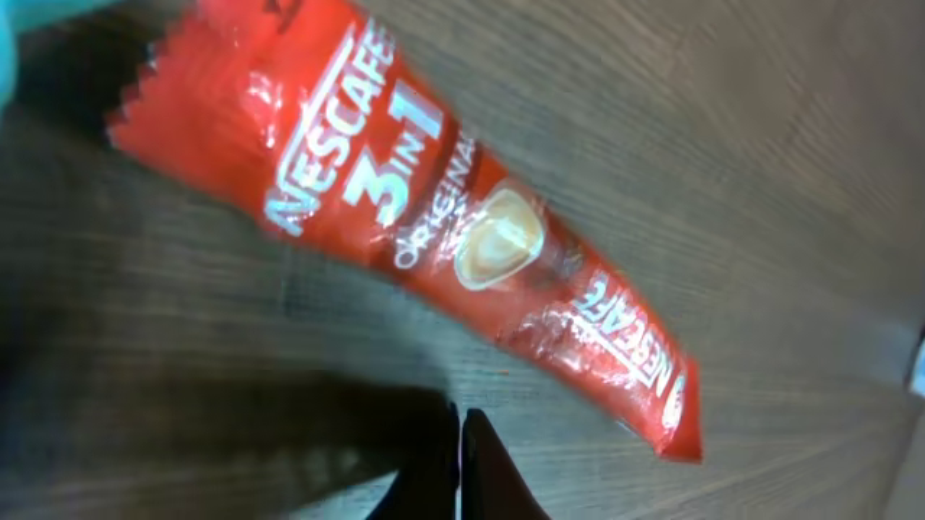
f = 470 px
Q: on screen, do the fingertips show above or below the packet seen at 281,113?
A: below
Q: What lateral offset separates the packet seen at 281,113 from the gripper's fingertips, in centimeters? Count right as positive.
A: -2.2
